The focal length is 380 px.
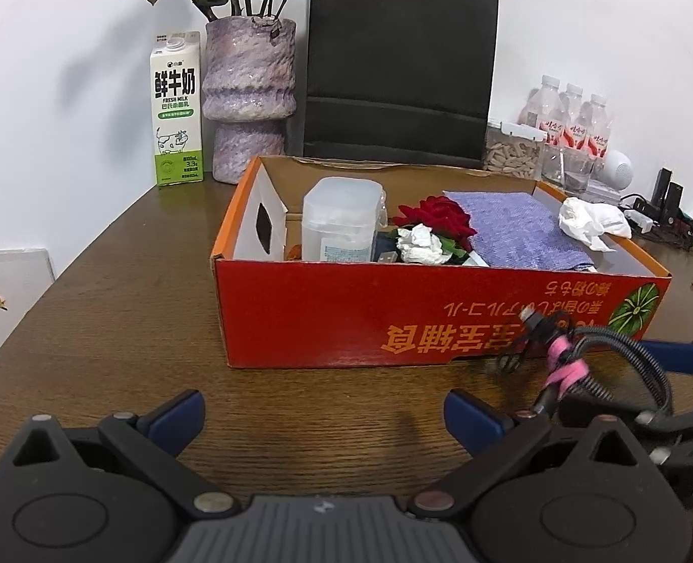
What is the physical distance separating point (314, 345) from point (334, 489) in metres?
0.08

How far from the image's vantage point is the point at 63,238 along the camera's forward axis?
0.63 m

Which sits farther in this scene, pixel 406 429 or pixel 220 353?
pixel 220 353

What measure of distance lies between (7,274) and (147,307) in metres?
0.79

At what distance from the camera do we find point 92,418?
0.524 feet

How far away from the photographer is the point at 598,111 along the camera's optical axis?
54.5cm

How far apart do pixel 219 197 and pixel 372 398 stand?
1.192 ft

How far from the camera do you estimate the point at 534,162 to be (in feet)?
1.71

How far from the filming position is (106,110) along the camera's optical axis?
1.709 ft

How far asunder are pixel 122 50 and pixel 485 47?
1.893ft

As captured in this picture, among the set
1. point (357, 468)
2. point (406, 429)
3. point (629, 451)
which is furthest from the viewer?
point (406, 429)

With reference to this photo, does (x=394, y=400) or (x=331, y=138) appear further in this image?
(x=331, y=138)

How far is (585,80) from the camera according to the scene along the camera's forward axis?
1.776 ft

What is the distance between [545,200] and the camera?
387 millimetres

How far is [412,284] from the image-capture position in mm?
183

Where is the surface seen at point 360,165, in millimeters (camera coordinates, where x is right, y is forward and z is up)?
(16, 376, 119)

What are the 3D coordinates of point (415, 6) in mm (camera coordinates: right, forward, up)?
(97, 400, 369)

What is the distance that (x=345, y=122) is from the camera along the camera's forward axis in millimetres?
477

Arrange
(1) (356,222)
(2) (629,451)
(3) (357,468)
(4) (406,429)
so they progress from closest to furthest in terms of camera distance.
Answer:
(2) (629,451) → (3) (357,468) → (4) (406,429) → (1) (356,222)

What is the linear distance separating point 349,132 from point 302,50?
0.16m

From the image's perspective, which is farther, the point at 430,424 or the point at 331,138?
the point at 331,138

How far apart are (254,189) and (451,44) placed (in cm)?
35.8

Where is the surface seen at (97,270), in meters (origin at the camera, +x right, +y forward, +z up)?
(-0.226, 0.289, 0.013)
